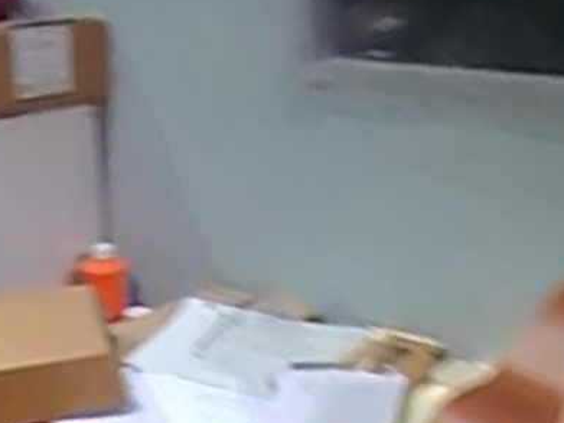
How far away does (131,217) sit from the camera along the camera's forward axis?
1640 millimetres

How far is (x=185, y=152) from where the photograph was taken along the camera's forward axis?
64.94 inches

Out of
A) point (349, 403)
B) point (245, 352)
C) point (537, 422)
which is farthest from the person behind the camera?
point (245, 352)

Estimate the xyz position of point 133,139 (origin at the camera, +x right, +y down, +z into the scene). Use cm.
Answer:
(-25.4, -12.3, 165.4)

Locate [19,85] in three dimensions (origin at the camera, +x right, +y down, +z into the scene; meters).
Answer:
(-0.416, -0.199, 1.525)

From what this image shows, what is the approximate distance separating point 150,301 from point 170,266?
68mm

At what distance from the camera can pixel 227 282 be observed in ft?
4.984

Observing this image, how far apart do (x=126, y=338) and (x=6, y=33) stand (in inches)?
18.98

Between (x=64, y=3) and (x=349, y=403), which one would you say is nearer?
(x=349, y=403)

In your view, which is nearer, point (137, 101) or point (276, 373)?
point (276, 373)

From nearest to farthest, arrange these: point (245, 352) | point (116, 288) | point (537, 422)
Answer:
point (537, 422), point (245, 352), point (116, 288)

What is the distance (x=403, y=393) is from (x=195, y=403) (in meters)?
0.240

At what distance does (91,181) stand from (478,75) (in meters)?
0.743

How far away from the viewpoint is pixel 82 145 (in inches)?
65.71

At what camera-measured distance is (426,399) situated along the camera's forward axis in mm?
1054

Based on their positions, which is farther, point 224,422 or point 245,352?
point 245,352

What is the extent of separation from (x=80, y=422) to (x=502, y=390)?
0.502 meters

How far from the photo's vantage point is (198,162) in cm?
165.1

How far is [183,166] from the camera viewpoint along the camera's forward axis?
5.376 feet

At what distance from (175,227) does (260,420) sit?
59.4cm

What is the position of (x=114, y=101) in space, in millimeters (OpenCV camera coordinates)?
(-287, -188, 1656)

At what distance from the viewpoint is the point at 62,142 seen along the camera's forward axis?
1.675 m

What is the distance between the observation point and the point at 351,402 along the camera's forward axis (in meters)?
1.029
